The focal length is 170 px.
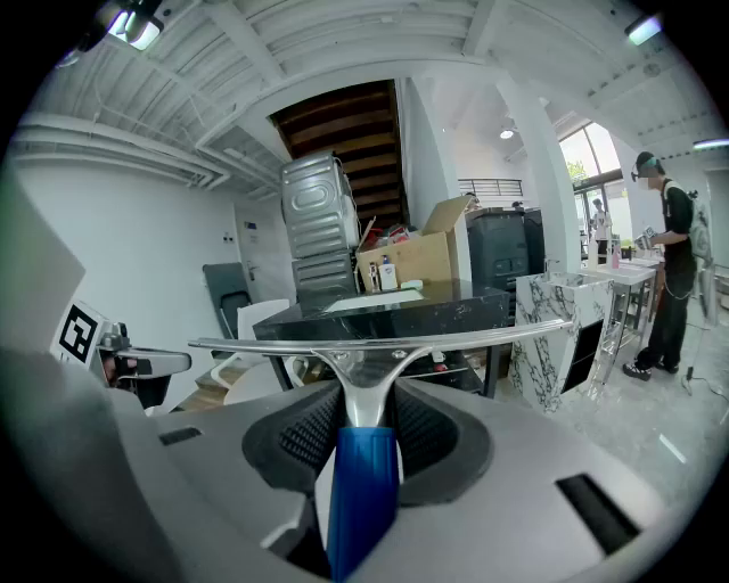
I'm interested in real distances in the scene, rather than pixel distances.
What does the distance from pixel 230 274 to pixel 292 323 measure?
2.138m

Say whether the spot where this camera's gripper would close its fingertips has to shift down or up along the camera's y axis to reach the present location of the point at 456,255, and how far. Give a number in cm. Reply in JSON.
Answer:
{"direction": "up", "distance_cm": 32.6}

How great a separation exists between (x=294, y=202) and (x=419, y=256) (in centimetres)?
108.2

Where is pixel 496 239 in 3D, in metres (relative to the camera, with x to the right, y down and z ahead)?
(1.082, -0.440, 1.218)

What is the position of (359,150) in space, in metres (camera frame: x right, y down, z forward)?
(-0.095, -1.712, 1.744)

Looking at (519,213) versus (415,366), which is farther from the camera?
(519,213)

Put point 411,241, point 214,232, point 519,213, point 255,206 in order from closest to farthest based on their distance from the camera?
point 411,241
point 519,213
point 214,232
point 255,206

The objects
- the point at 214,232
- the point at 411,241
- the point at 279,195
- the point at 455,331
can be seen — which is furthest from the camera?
the point at 279,195

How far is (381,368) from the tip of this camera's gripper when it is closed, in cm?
1.6

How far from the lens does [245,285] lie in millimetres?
2252

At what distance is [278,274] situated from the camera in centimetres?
324.9

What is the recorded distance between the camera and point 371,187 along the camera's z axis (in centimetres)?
222.5

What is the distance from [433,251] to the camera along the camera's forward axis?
0.971 m

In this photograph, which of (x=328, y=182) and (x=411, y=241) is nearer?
(x=411, y=241)

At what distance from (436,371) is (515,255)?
4.018 feet

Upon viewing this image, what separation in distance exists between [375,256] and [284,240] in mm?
3196

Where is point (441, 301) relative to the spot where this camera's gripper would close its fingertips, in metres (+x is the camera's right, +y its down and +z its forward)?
(0.263, -0.021, 0.461)

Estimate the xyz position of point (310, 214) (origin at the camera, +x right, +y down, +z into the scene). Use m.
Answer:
(-0.453, -0.618, 1.270)

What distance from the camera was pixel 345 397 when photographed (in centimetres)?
9.4

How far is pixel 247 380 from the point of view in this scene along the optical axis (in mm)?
1032

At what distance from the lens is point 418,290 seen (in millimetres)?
841

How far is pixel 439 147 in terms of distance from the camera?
3.432 feet

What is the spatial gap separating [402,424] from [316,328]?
579mm

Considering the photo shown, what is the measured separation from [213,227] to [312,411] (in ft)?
9.690

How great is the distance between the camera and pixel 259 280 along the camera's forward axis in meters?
2.737

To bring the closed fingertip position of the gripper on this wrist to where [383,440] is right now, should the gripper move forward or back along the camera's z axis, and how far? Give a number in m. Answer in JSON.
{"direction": "back", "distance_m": 0.031}

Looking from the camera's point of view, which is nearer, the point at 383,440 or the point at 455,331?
the point at 383,440
